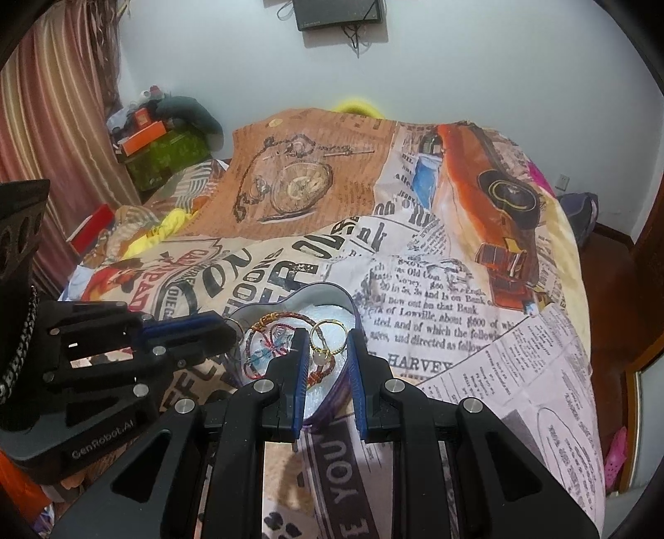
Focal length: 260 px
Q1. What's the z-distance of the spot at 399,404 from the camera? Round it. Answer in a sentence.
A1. It's roughly 7 cm from the lens.

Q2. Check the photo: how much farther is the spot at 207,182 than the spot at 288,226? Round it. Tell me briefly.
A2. by 47 cm

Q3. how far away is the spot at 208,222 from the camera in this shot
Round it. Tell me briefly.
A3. Close to 51 cm.

